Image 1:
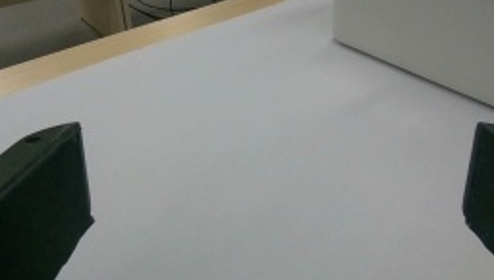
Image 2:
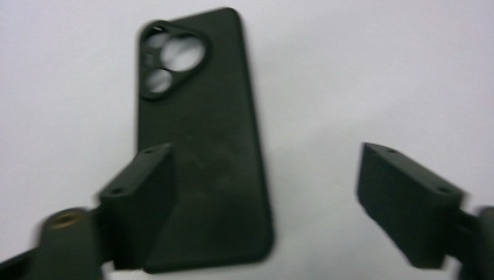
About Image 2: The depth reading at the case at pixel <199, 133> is 157 mm.
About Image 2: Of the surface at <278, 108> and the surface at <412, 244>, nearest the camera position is the surface at <412, 244>.
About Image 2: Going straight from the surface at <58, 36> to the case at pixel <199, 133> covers 164 mm.
